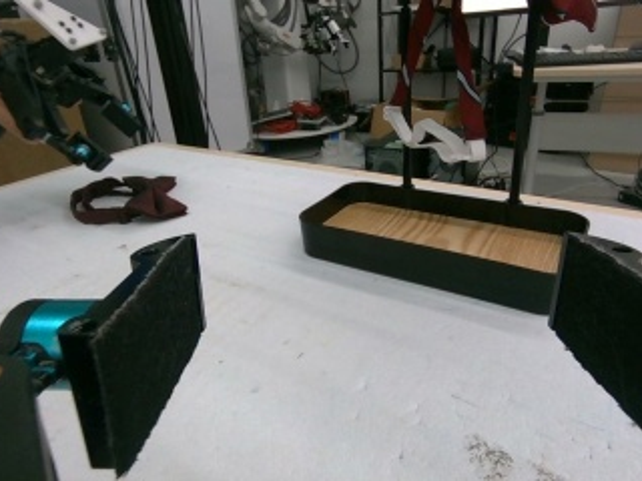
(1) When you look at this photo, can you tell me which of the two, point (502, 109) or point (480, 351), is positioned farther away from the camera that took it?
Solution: point (502, 109)
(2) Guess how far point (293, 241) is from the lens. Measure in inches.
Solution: 14.6 inches
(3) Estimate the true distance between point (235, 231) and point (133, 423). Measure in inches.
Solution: 13.2 inches
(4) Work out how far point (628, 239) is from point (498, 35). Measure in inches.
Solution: 115.0 inches
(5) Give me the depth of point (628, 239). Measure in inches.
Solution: 13.0 inches
